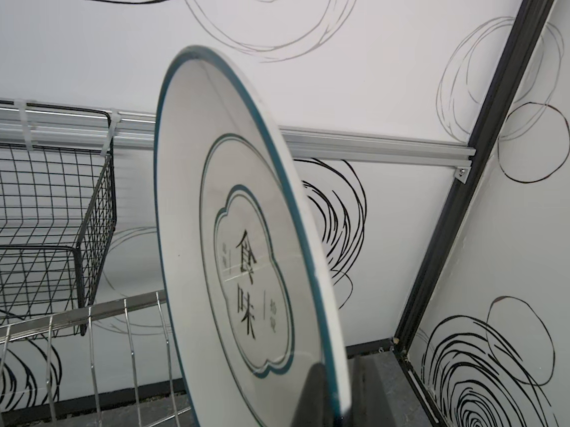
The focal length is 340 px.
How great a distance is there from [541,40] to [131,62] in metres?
0.547

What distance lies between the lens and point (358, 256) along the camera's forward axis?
607mm

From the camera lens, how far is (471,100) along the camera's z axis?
19.16 inches

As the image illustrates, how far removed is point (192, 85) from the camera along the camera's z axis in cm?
15.0

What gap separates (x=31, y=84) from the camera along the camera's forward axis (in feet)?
1.230

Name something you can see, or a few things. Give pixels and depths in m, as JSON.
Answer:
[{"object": "white teal-rimmed plate", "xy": [234, 251], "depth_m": 0.170}, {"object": "black frame post", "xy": [463, 191], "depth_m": 0.548}]

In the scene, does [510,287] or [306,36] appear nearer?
[306,36]

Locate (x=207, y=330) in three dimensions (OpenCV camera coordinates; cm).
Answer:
(-4.2, 6.2, 21.0)

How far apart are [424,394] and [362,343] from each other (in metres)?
0.154

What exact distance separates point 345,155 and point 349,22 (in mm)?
164

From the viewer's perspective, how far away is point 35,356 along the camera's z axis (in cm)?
56.4

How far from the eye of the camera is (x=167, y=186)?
20.3 cm

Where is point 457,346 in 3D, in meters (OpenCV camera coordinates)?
(0.324, 0.231, 0.601)

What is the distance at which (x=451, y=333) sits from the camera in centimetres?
61.8

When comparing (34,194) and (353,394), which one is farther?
(34,194)

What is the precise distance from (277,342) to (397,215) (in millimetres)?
475

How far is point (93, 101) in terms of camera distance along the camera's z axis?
392mm
